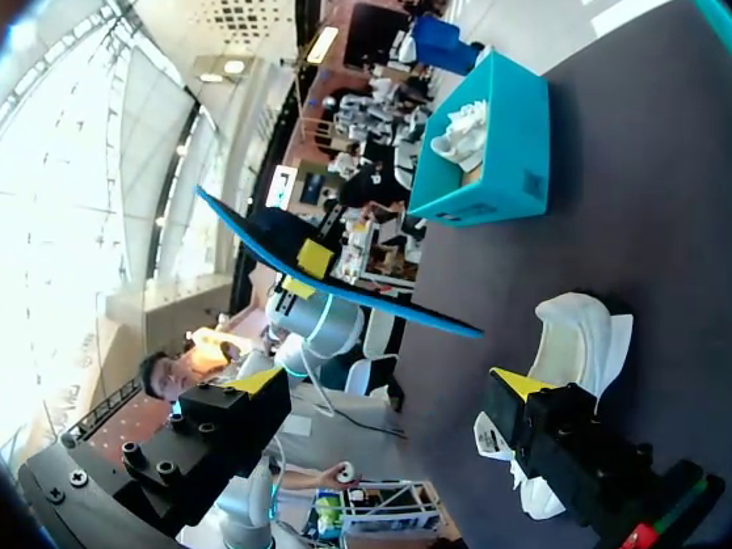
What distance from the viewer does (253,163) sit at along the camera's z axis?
6.591 metres

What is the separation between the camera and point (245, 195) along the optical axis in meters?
6.728

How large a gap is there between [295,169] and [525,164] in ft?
24.188

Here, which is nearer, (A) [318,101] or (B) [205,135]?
(B) [205,135]

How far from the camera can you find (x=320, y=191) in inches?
274.96

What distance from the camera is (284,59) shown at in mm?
5196

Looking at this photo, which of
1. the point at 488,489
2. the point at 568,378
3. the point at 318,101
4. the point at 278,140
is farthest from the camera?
the point at 278,140

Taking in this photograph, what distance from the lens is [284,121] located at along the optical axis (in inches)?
258.12

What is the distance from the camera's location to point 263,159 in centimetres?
672.5

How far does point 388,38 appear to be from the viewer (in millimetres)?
4449

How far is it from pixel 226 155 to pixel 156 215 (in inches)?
92.57

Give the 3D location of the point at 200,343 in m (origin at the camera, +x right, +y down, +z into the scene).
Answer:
(-3.230, 1.330, 4.537)

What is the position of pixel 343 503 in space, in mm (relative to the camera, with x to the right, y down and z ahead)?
(-214, 1707, 1530)

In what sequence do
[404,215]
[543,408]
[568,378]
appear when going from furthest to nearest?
[404,215], [568,378], [543,408]

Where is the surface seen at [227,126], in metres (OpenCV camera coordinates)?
(-3.412, -3.529, 5.372)

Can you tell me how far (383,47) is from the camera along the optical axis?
15.229ft

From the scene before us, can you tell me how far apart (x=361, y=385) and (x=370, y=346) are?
1.205ft

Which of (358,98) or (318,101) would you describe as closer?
(358,98)

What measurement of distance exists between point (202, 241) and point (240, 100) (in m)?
3.597

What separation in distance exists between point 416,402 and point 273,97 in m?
7.930

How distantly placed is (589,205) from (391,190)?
170.2 centimetres

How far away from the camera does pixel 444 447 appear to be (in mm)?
530
